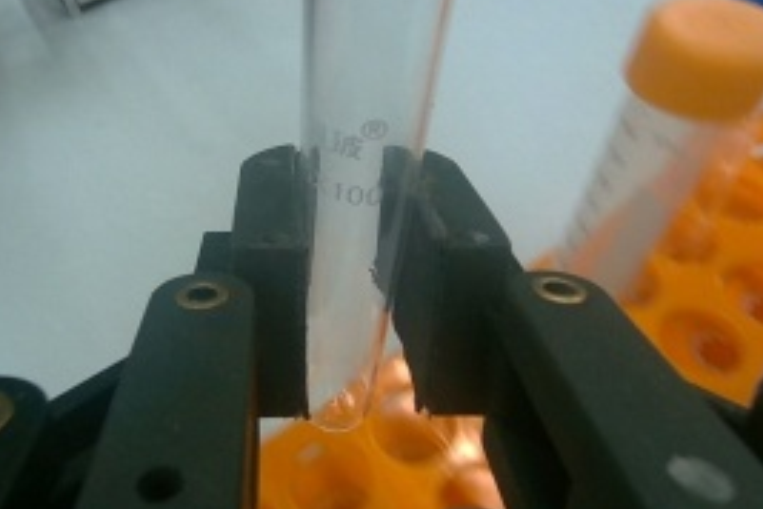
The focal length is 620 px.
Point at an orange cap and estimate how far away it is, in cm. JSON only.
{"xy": [715, 50], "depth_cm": 8.9}
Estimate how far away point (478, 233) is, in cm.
7.9
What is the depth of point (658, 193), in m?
0.110
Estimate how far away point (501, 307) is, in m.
0.076
